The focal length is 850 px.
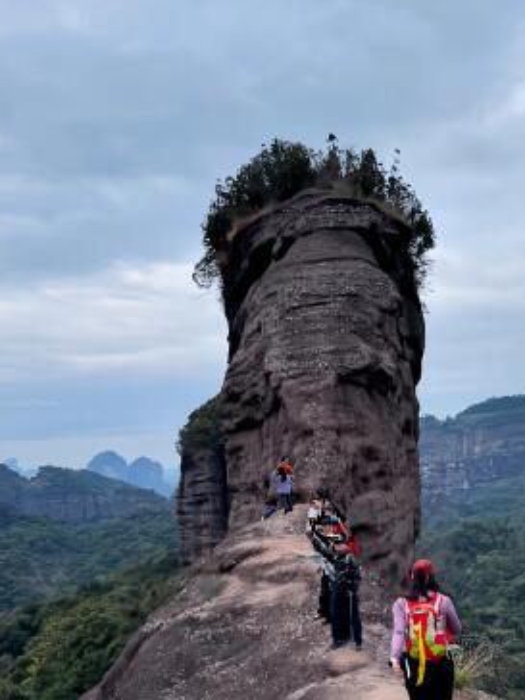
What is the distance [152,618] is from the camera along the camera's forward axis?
1292cm

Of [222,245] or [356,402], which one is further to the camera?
[222,245]

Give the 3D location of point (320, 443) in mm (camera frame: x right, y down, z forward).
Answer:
(1217, 1945, 17579)

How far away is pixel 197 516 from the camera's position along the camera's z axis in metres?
48.8

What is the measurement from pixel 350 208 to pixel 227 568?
453 inches

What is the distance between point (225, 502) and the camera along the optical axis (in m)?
46.1

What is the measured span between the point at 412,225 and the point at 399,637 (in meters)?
19.2

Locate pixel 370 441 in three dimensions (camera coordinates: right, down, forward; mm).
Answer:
(2392, 2018, 18553)

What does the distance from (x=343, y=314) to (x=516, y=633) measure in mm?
63247

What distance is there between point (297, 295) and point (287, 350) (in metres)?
1.56

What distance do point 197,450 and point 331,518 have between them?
3811cm

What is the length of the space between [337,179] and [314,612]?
1542cm

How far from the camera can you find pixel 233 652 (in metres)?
10.2

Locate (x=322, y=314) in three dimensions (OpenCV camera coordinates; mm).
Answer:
(1386, -800, 19441)

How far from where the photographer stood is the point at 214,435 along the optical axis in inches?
1884

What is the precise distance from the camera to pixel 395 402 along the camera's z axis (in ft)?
65.4

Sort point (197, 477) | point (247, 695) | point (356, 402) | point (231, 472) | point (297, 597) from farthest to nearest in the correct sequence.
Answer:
point (197, 477) → point (231, 472) → point (356, 402) → point (297, 597) → point (247, 695)

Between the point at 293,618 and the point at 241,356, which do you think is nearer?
the point at 293,618

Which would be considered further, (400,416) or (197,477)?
(197,477)

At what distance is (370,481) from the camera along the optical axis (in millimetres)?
18475

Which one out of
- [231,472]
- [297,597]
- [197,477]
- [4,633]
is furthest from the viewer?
[4,633]

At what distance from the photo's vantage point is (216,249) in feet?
83.5

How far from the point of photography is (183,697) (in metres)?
9.56
